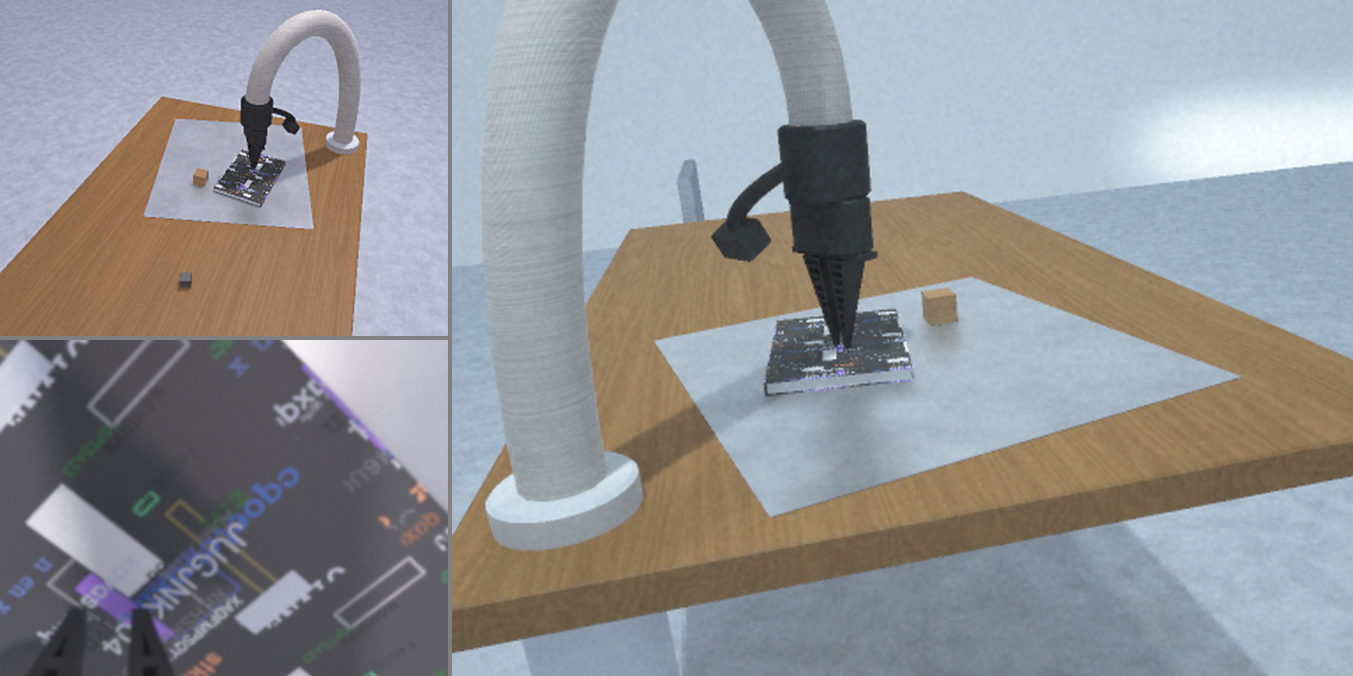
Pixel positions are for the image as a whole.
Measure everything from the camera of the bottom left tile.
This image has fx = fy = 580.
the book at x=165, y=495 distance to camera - 116 mm.
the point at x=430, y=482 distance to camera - 136 mm.
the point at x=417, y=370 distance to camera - 124 mm.
